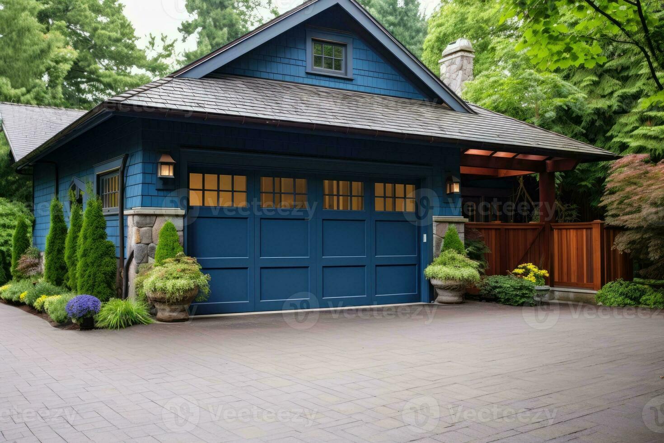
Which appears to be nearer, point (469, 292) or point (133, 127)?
point (133, 127)

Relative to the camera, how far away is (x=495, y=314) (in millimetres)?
9766

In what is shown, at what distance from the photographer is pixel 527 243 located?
12.8m

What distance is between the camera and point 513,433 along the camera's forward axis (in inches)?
145

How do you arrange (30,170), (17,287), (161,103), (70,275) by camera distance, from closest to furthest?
1. (161,103)
2. (70,275)
3. (17,287)
4. (30,170)

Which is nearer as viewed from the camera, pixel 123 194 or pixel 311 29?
pixel 123 194

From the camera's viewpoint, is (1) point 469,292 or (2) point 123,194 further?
(1) point 469,292

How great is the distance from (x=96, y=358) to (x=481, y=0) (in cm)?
585

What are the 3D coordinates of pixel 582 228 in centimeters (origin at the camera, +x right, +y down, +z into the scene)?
(525, 16, 1199)

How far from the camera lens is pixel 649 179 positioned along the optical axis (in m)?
10.6

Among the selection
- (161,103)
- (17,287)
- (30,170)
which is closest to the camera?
(161,103)

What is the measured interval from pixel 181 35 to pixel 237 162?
26.0 m

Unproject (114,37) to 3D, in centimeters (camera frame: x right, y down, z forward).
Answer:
(-979, -829, 2578)

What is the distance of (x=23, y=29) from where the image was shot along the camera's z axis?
1966 centimetres

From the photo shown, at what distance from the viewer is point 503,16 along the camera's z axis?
5.67 m

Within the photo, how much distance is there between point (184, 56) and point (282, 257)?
23.6m

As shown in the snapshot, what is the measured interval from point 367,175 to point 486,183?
7311 mm

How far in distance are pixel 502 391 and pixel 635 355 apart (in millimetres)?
2390

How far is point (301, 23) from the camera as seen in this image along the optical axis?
36.2 feet

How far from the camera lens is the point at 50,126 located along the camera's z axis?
15.7m

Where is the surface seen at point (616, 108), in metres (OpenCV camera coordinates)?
(8.29, -3.30, 16.70)

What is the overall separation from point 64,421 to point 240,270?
5.60 metres

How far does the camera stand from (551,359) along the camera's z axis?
600 cm
